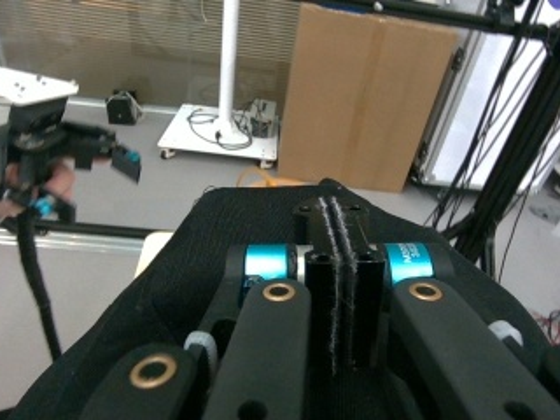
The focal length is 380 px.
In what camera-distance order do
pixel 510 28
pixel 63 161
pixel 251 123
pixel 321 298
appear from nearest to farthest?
pixel 321 298, pixel 63 161, pixel 510 28, pixel 251 123

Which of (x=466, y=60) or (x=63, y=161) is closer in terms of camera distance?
(x=63, y=161)

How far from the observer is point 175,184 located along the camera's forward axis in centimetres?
194.9

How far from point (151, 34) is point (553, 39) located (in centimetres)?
216.7

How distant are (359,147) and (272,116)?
64.6cm

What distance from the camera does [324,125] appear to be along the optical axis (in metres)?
1.946

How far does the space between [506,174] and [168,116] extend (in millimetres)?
2118

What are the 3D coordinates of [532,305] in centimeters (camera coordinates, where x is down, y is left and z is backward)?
(40.8, -108.3, -159.4)

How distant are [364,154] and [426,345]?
2.042 meters

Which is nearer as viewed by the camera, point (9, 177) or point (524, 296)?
point (9, 177)

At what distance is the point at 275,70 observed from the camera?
7.879 feet

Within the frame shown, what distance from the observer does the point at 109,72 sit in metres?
2.560

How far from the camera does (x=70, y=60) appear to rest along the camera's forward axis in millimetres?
2522

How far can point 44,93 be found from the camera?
366mm

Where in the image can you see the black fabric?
(172, 296)

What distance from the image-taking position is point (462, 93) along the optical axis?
1.784m

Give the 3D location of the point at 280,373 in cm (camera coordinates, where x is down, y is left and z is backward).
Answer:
(2.3, 0.0, -5.2)

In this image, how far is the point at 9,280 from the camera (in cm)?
134.6
